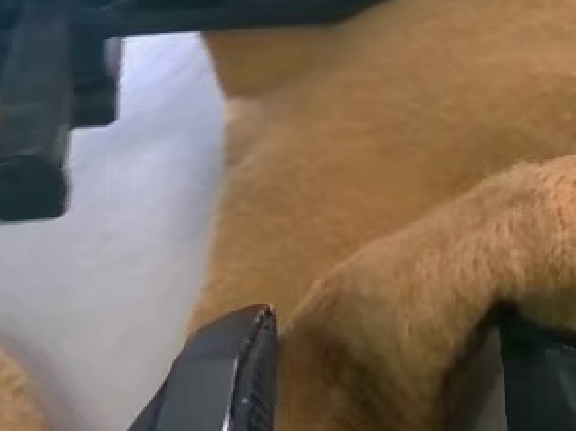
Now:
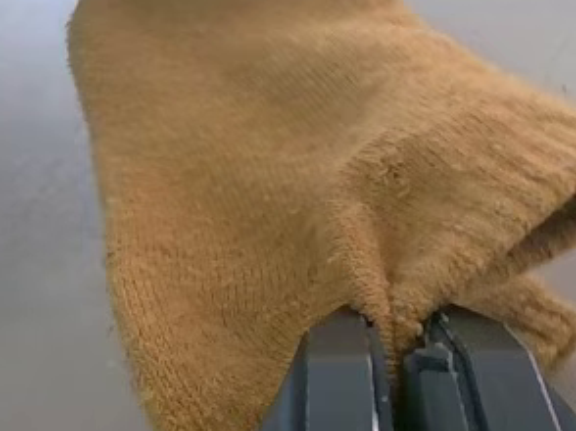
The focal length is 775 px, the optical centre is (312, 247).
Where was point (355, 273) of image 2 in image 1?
moved
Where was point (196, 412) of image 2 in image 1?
moved
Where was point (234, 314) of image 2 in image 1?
moved
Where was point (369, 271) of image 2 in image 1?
moved
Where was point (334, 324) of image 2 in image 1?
on the gripper
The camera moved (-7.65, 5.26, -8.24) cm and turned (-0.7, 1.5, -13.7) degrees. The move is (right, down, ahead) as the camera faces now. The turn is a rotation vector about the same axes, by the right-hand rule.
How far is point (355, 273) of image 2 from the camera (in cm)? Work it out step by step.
Match in image 1: it moved, so can't triangulate
Depth: about 9.3 cm
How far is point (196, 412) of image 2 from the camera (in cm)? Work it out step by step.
Match in image 1: it moved, so can't triangulate
Depth: about 10.6 cm
